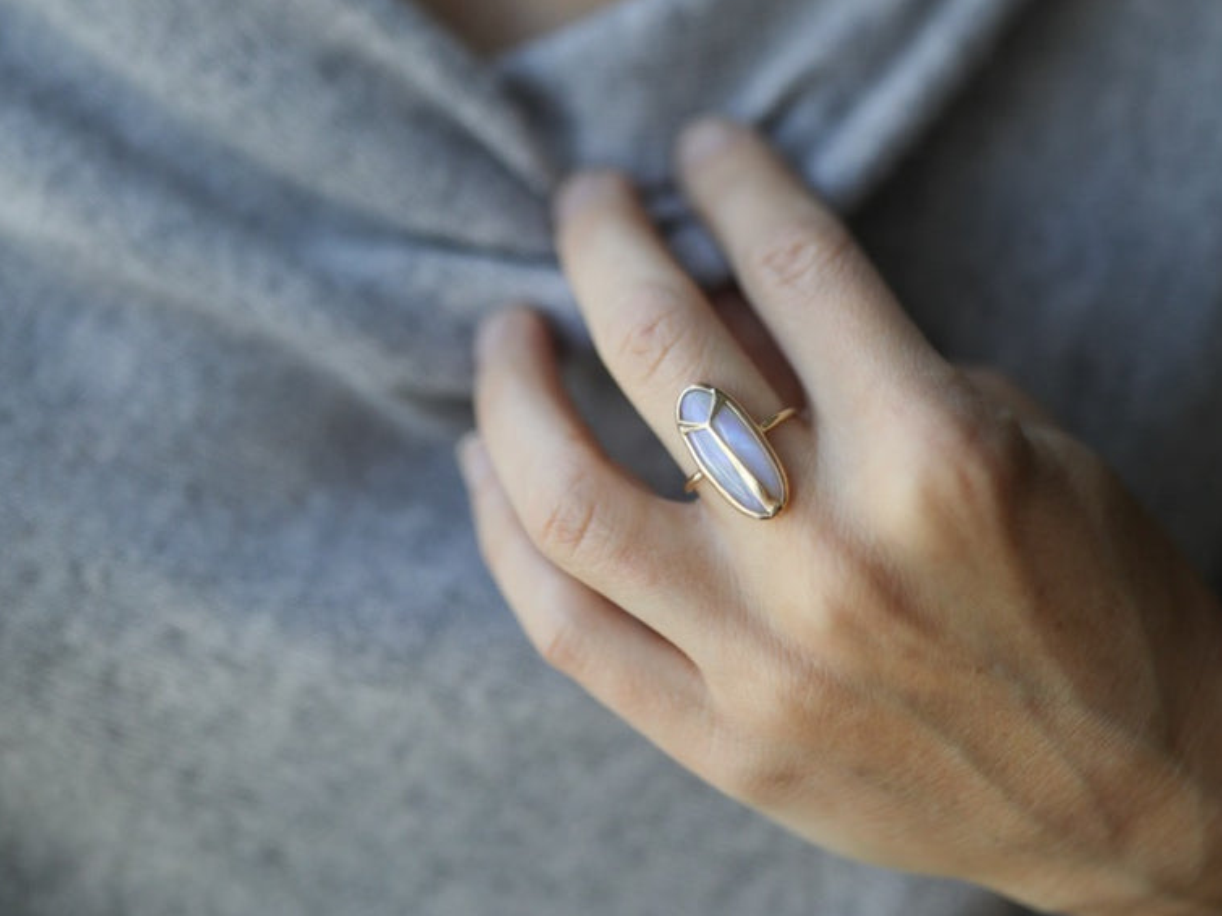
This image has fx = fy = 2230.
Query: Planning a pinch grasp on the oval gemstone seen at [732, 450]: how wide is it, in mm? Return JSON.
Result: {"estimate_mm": 10}
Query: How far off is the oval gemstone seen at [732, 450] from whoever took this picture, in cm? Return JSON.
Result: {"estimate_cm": 32.8}
